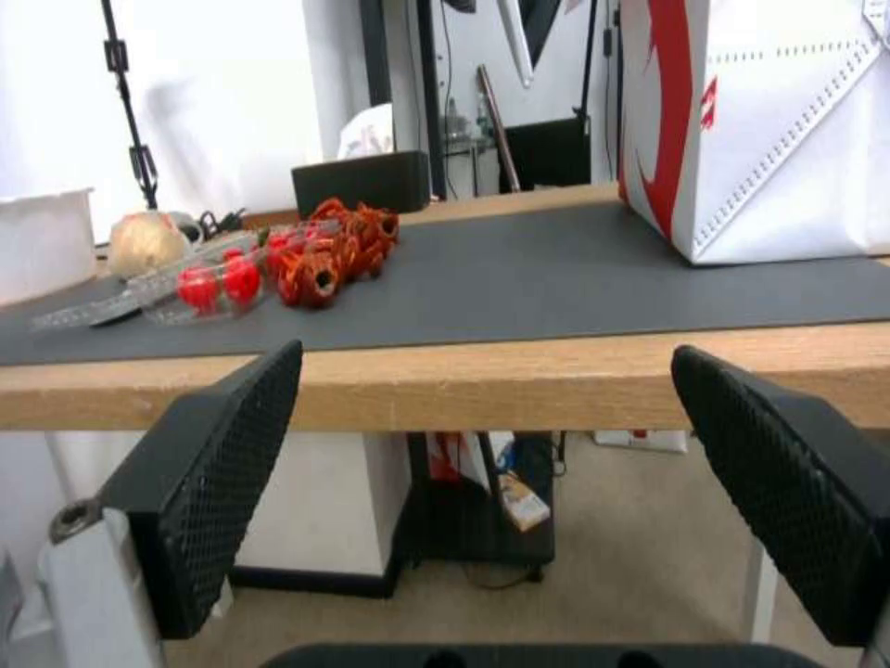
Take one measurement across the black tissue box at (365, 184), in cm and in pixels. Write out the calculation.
Real size ≈ 24.3 cm
Opposite edges: (295, 189), (429, 180)
Apparent size = sqrt((429 - 295)^2 + (189 - 180)^2) = 134 px
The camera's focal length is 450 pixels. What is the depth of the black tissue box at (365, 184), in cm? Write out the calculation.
Depth = focal length * real size / apparent size = 450 * 24.3 / 134 = 81.6 cm
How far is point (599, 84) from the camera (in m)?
2.515
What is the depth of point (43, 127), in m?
1.044
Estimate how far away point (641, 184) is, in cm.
39.7
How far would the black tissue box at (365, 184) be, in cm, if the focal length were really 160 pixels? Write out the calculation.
Depth = focal length * real size / apparent size = 160 * 24.3 / 134 = 29.0 cm
